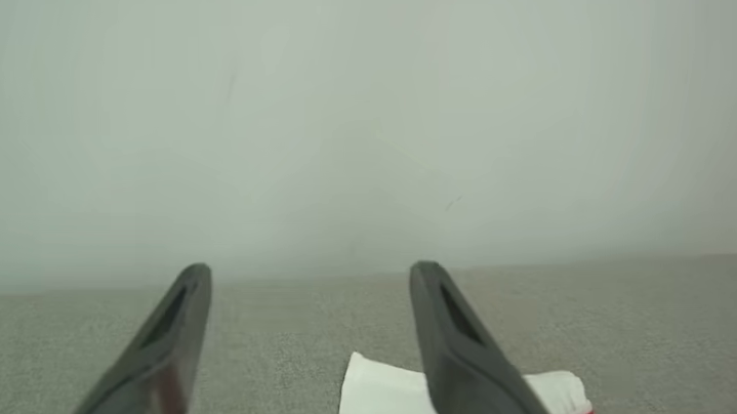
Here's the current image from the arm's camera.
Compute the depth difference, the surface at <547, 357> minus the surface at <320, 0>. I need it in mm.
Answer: Approximately -90 mm.
